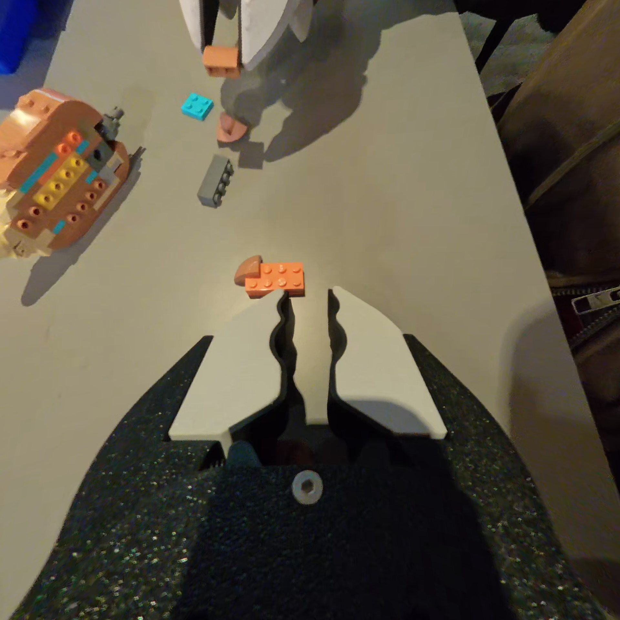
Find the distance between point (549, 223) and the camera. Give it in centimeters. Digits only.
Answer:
17.5
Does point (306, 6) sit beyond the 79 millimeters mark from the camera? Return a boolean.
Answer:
true
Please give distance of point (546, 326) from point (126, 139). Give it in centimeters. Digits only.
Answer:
29.2
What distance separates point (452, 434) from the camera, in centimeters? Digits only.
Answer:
6.3
